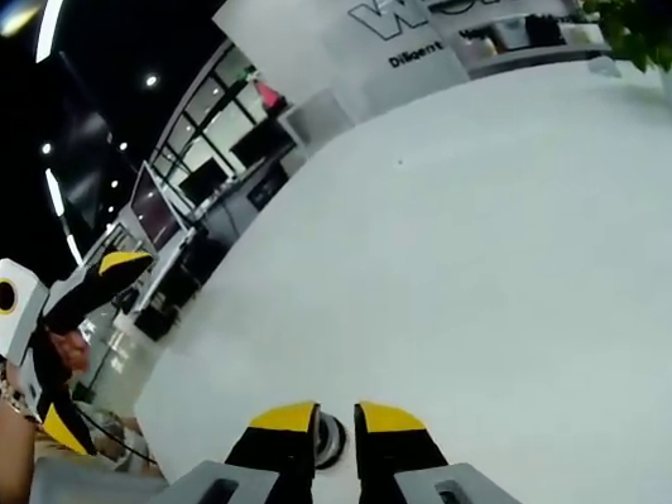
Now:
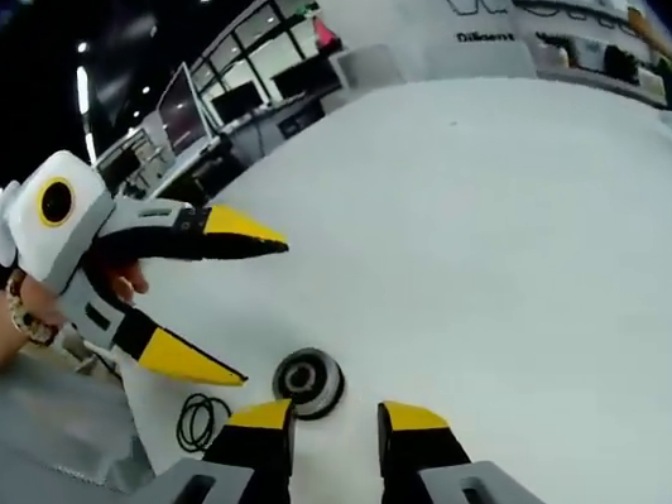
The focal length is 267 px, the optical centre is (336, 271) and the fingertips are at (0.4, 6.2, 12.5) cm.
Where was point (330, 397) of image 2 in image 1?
[334, 447]
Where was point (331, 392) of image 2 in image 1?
[333, 443]
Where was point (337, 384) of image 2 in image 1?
[339, 436]
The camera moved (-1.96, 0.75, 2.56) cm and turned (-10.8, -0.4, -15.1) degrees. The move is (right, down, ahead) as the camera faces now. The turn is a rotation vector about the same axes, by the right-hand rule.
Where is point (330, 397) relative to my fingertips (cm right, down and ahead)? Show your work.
In image 1: (334, 447)
Lens distortion: too large to triangulate
Depth ≈ 13.4 cm
Right of the camera ≈ -0.3 cm
Down from the camera ≈ 6.8 cm
From the fingertips = (right, down, depth) − fingertips = (-0.3, 6.8, 13.4) − (0.4, 6.2, 12.5) = (-0.7, 0.6, 0.9) cm
Between the fingers? maybe
